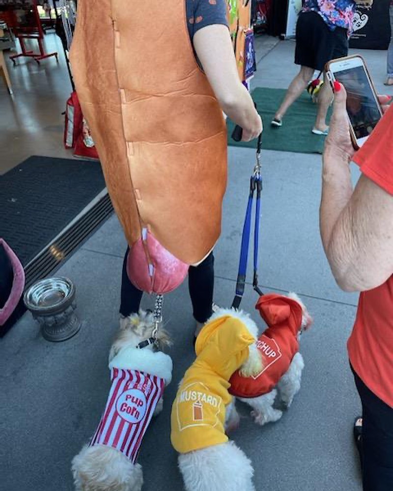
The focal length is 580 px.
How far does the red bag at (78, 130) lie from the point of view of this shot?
The red bag at (78, 130) sits about 140.1 inches away.
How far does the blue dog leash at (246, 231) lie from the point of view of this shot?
The blue dog leash at (246, 231) sits about 76.6 inches away.
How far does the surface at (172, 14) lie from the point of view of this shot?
The surface at (172, 14) sits about 56.8 inches away.
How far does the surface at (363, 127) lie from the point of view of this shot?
The surface at (363, 127) sits about 56.6 inches away.
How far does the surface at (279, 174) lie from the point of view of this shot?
The surface at (279, 174) sits about 131.4 inches away.
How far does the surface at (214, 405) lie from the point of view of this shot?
The surface at (214, 405) sits about 66.9 inches away.
